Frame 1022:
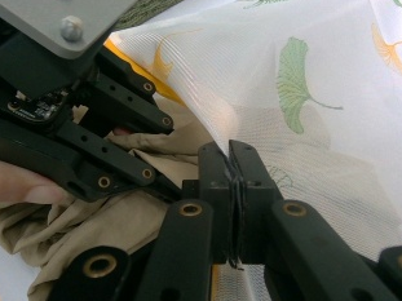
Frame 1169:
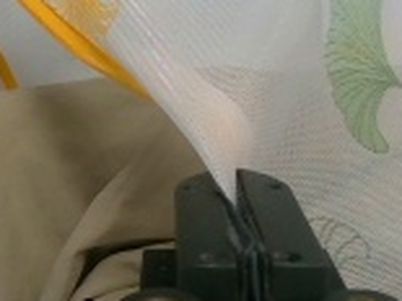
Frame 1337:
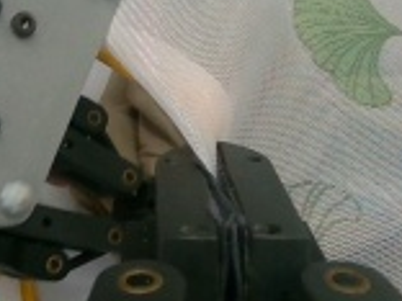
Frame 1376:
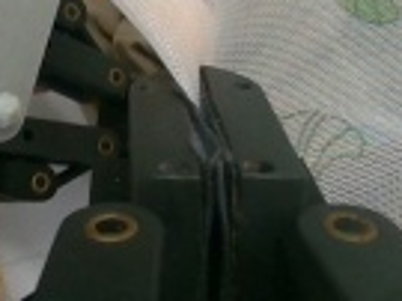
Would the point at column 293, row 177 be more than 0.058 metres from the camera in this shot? Yes
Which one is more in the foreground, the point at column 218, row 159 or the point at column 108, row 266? The point at column 108, row 266
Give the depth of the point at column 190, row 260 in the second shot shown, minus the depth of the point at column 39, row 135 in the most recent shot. -0.08 metres
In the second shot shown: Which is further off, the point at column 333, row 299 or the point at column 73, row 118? The point at column 73, row 118
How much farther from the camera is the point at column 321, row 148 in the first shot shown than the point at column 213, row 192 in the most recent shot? 0.15 metres
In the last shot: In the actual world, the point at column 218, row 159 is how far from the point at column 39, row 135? 0.08 metres
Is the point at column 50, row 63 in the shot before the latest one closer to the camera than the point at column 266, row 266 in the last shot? No
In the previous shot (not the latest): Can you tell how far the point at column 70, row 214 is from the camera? 0.17 metres
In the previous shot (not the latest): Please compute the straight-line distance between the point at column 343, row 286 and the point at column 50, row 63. 0.07 metres
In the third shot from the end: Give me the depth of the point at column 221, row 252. 0.08 metres
